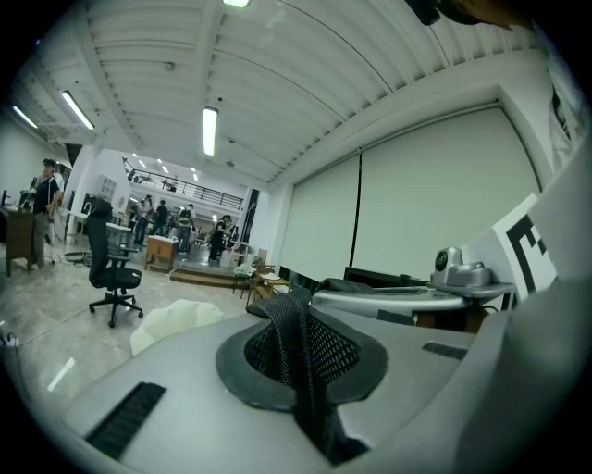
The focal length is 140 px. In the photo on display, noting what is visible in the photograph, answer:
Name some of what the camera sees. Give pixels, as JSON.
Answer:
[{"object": "black mesh strap", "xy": [299, 339]}]

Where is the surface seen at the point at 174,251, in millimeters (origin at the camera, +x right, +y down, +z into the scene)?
(-2769, 371, 2540)

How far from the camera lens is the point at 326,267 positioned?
172.7cm

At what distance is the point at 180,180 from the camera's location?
4.969m

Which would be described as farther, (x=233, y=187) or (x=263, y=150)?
(x=233, y=187)

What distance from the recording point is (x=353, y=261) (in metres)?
1.410

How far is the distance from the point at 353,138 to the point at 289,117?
0.927 metres

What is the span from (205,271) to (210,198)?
13.426 feet

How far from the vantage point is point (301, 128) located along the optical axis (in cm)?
176.8

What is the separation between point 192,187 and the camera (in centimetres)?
522.9

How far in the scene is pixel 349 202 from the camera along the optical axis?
1625 mm

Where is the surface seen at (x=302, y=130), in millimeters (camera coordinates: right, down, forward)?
(72, -1568, 1795)

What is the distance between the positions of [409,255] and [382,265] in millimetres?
255

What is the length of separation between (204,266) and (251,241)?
1691 mm

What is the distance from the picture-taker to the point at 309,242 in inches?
84.76

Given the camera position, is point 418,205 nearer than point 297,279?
Yes

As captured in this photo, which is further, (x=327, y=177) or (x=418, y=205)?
(x=327, y=177)

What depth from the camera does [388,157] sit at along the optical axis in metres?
1.238
